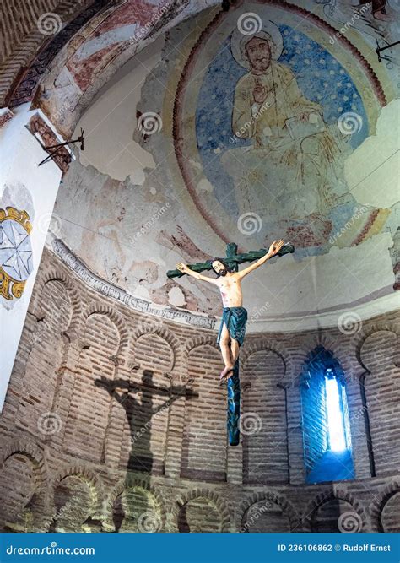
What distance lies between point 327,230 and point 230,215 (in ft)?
6.93

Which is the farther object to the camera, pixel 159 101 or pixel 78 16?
pixel 159 101

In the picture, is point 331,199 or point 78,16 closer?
point 78,16

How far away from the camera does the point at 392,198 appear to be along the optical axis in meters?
13.0

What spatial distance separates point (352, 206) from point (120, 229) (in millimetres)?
4857

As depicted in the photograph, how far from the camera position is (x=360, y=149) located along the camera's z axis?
13.2 m

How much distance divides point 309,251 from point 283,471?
15.6ft

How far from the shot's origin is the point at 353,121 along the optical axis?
1320cm

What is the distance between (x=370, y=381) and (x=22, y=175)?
7275 millimetres

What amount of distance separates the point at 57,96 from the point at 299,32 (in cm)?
534

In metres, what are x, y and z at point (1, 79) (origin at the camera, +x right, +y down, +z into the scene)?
(-3.14, -3.19, 10.20)

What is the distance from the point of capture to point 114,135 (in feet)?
40.8

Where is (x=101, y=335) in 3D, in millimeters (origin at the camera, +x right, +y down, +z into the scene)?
(-1840, 1011, 12086)

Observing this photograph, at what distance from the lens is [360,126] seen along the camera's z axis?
1312 centimetres

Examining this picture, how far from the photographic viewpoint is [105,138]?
12297 millimetres

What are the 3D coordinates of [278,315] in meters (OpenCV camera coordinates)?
(1.66, 0.71, 13.62)

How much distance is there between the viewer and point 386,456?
11.3m

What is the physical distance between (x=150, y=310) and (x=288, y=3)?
6.55 metres

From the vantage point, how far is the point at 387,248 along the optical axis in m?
13.0

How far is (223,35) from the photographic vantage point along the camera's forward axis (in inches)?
508
